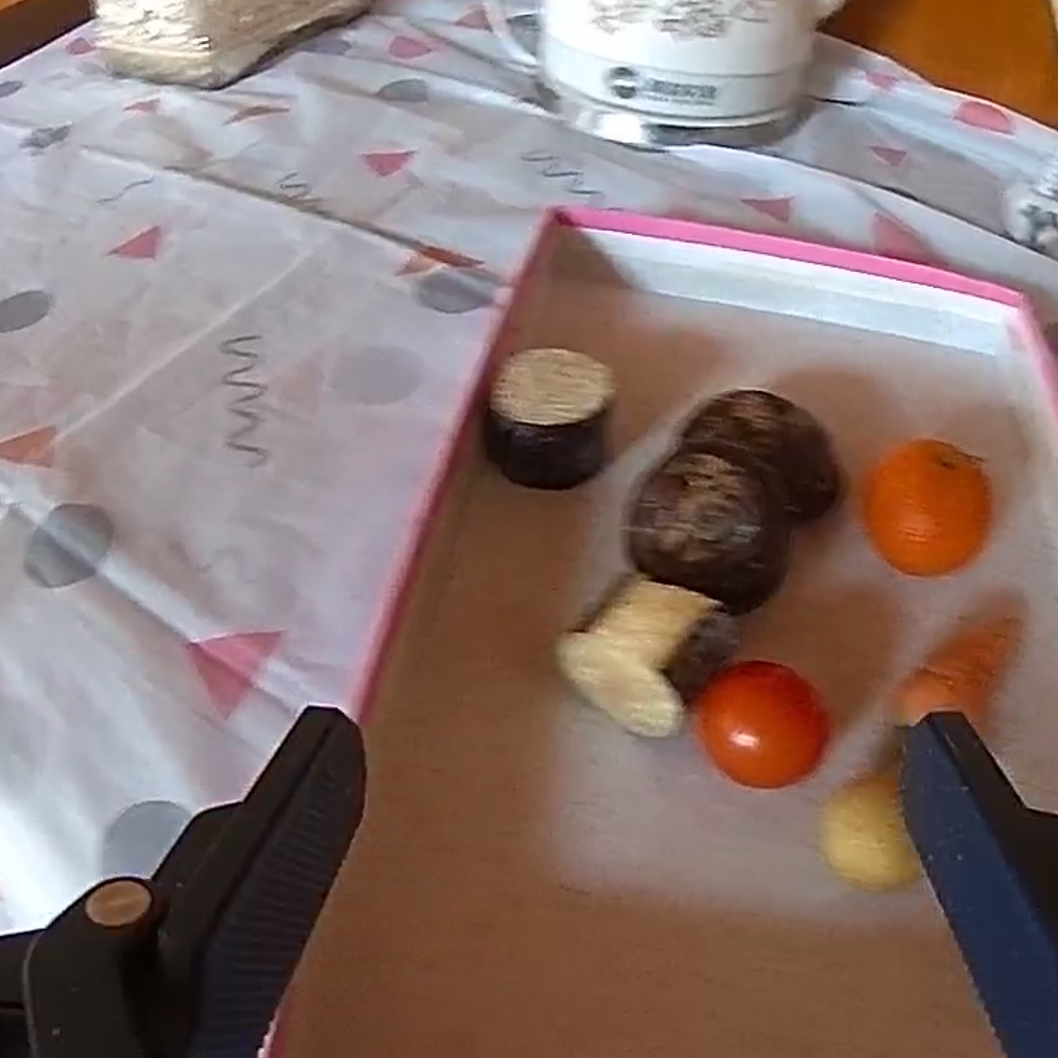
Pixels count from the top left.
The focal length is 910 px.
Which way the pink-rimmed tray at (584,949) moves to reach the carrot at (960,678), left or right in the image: right.
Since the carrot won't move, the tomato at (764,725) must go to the right in the image to meet it.
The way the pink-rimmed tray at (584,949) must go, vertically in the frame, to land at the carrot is up.
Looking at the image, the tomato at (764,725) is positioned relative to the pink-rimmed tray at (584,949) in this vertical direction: up.
